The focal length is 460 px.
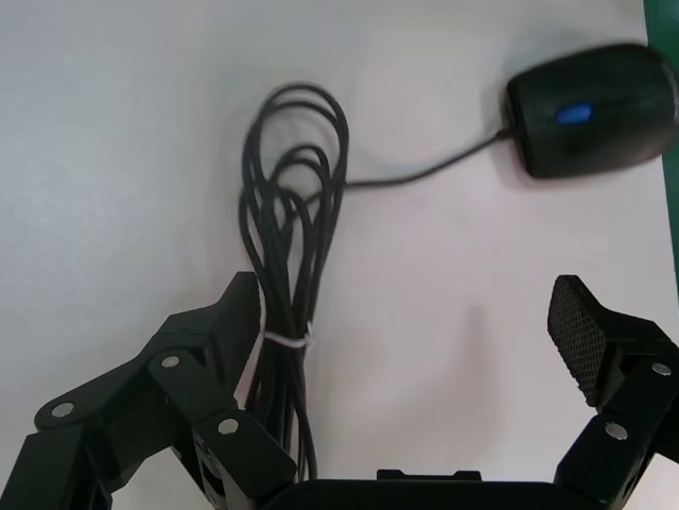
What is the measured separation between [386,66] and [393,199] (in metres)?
0.056

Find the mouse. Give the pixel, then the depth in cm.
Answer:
(593,109), 19.7 cm

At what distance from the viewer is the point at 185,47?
0.173 metres

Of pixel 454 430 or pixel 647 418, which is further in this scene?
pixel 454 430

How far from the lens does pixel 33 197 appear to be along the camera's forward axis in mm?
157

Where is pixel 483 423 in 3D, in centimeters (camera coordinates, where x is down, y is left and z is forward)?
(7.3, -6.3, 19.6)

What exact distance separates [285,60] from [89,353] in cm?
12.6

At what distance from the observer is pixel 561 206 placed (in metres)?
0.215

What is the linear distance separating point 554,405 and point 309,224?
141mm

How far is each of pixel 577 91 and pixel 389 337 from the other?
0.136 m

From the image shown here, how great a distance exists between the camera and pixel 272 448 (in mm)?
76

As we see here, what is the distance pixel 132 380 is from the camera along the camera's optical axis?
9.9 centimetres

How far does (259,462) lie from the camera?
7.4 centimetres

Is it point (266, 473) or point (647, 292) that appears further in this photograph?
point (647, 292)

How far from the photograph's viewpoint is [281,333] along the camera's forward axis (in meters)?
0.169

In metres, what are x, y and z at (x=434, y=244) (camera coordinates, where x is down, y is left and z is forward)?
(-0.004, -0.041, 0.194)

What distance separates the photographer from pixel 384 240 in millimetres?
188
